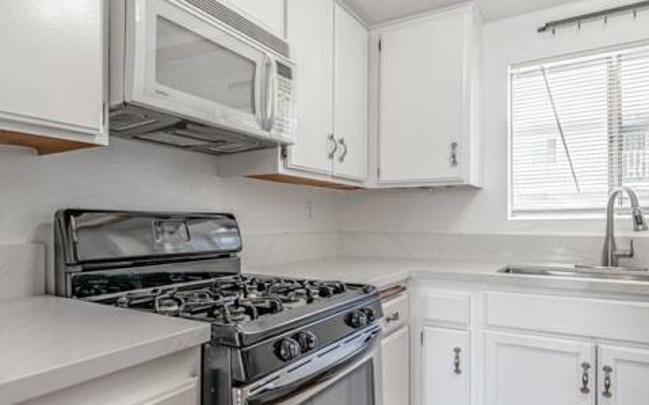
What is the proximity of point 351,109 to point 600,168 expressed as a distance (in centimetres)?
130

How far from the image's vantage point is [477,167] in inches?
108

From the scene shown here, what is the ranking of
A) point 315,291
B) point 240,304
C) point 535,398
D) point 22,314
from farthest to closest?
point 535,398, point 315,291, point 240,304, point 22,314

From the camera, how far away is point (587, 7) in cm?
270

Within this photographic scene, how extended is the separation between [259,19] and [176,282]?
103 cm

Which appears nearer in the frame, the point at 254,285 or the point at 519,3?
the point at 254,285

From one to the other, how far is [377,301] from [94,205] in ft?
3.33

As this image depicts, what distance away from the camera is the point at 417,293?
2273 mm

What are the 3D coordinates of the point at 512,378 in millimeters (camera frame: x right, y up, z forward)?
(772, -742, 2058)

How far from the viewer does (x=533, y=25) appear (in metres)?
2.81

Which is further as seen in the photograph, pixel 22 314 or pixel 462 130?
pixel 462 130

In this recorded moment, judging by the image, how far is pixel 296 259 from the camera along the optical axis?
2633 millimetres

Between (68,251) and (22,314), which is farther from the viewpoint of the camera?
(68,251)

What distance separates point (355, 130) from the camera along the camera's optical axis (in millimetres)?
2602

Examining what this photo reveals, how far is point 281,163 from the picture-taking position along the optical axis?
1962 millimetres

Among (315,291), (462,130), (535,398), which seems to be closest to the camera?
(315,291)

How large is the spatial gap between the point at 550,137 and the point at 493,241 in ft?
2.05

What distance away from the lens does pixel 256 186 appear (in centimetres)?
235

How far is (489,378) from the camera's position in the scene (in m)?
2.10

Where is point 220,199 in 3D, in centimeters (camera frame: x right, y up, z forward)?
(-47, 1, 207)

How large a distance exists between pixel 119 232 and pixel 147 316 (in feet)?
1.52

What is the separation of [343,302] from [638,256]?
1731mm

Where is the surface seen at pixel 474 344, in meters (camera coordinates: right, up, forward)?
(0.64, -0.63, 2.14)
